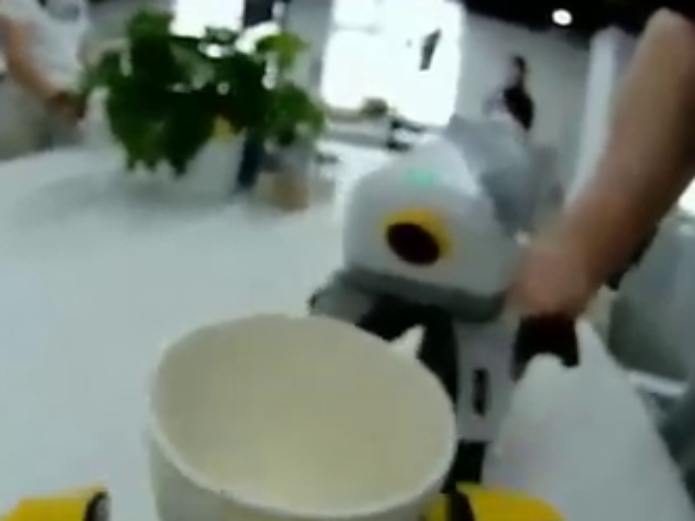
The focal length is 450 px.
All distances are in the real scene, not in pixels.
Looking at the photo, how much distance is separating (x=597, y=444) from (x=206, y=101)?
1.934ft

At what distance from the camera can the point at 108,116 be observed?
0.59 meters

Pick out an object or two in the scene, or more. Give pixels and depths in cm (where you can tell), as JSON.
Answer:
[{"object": "bare forearm", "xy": [620, 146]}, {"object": "person", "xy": [53, 19], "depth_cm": 101.4}, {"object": "potted plant", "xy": [200, 103], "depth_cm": 56.1}]

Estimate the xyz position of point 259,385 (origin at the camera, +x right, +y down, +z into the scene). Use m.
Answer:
(-0.021, 0.031, 0.106)

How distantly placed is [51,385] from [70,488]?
0.288ft

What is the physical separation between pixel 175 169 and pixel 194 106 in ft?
0.32

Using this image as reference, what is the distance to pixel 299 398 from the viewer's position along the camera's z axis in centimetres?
10.6

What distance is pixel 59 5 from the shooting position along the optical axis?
1025mm

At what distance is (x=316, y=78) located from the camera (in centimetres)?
555.0

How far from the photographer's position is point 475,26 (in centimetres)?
508.7

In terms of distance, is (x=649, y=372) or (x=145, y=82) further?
(x=649, y=372)

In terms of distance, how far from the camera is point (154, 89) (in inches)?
21.16

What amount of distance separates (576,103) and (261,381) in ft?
20.60

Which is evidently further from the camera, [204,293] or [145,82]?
[145,82]

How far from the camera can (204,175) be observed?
0.65 m

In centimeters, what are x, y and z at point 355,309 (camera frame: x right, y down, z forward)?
(0.4, 2.4, 21.5)

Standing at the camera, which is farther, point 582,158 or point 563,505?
point 582,158

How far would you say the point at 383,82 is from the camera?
5.45 m
